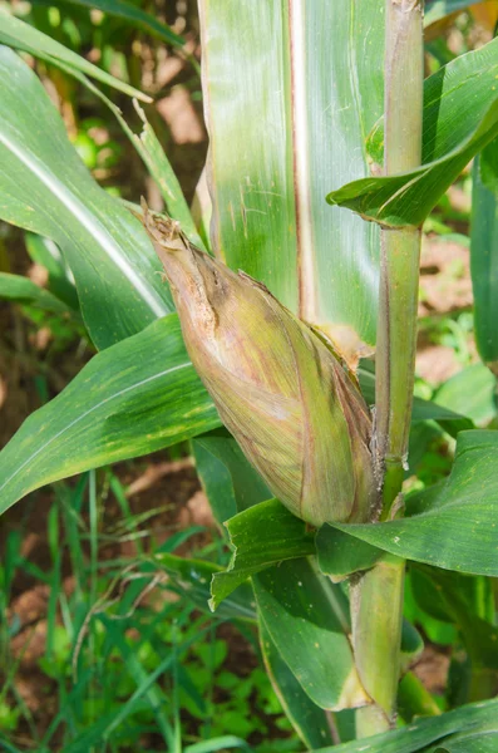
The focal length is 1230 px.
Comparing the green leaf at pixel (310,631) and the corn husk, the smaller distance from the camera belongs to the corn husk.
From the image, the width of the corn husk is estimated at 69 mm.
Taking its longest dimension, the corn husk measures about 207 mm.
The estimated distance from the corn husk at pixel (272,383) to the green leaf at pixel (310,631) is 261 mm.
